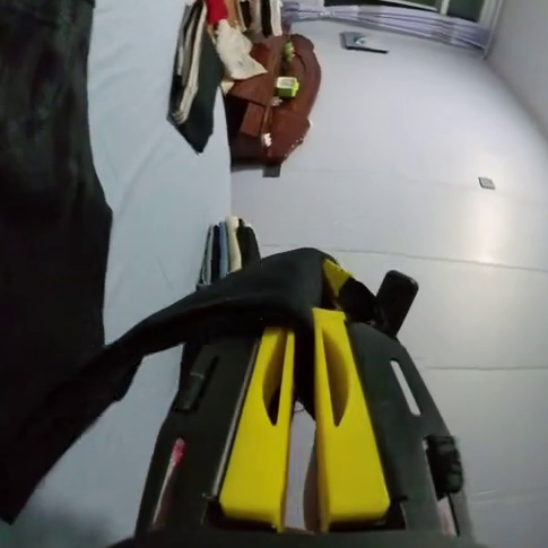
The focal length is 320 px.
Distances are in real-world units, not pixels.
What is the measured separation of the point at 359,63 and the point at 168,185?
9.756 feet

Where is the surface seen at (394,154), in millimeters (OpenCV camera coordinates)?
(839, -876, 2087)

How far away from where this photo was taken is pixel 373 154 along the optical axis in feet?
6.860

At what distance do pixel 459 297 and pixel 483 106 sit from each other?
90.36 inches

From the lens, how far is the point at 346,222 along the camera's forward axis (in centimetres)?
180.6

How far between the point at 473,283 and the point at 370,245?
635 millimetres

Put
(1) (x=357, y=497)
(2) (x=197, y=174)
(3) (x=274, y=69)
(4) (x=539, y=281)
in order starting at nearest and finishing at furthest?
1. (1) (x=357, y=497)
2. (2) (x=197, y=174)
3. (4) (x=539, y=281)
4. (3) (x=274, y=69)

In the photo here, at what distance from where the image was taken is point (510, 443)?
1.118 meters

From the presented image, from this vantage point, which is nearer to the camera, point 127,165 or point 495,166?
point 127,165

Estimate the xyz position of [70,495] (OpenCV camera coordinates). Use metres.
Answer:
(-0.374, 0.367, 0.403)

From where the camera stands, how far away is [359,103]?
242.0 centimetres

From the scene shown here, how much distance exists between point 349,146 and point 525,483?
2.344 m

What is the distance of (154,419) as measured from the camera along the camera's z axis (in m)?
0.764

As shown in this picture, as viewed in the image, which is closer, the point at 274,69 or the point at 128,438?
the point at 128,438

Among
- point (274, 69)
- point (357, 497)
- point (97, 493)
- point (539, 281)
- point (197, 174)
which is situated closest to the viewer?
point (357, 497)

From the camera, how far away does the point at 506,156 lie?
2.102 meters

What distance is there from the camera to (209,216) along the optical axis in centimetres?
121.6

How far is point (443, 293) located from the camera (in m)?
1.533

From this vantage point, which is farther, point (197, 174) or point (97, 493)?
point (197, 174)

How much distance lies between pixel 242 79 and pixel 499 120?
2.361 metres

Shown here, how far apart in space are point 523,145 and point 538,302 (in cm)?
168.0

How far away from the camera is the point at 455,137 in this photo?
2200mm

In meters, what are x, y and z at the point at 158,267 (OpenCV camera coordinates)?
(-0.312, -0.024, 0.833)
